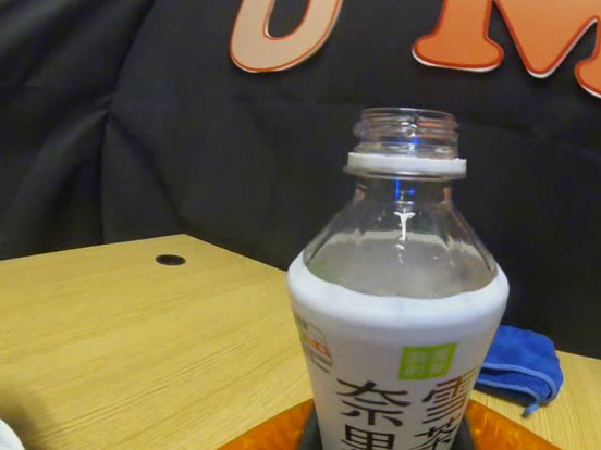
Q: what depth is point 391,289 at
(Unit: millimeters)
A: 63 millimeters
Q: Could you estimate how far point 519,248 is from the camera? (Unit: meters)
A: 0.345 meters
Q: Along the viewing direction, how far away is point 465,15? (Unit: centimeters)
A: 33.3 centimeters
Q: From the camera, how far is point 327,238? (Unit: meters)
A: 0.080 meters
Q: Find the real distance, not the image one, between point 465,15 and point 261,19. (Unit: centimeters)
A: 33.1 centimeters
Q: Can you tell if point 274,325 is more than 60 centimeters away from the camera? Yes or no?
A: no
